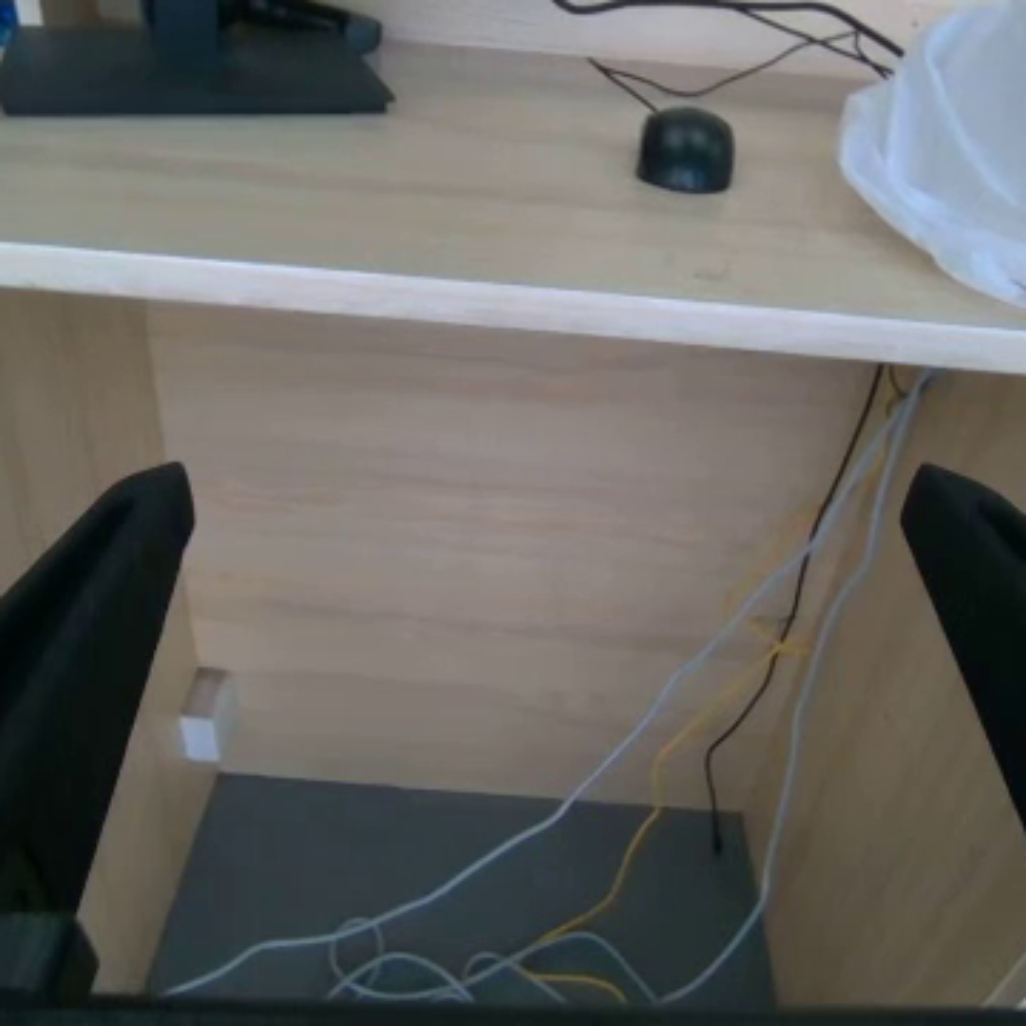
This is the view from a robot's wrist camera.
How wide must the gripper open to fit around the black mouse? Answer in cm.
approx. 5.1 centimeters
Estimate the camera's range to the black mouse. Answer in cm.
approx. 49.9 centimeters
